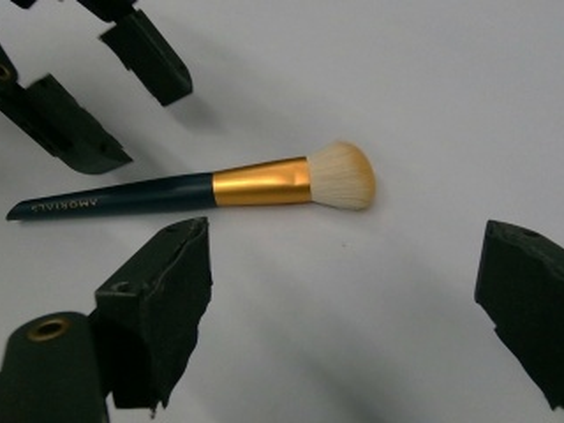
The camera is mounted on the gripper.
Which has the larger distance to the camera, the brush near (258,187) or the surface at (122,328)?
the brush near (258,187)
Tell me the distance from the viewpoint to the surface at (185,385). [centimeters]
around 15.0 cm
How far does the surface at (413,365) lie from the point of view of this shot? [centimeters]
around 14.7 cm
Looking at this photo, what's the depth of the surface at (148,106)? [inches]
around 9.7 in
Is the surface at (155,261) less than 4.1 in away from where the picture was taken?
yes
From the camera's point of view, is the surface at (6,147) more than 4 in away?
yes
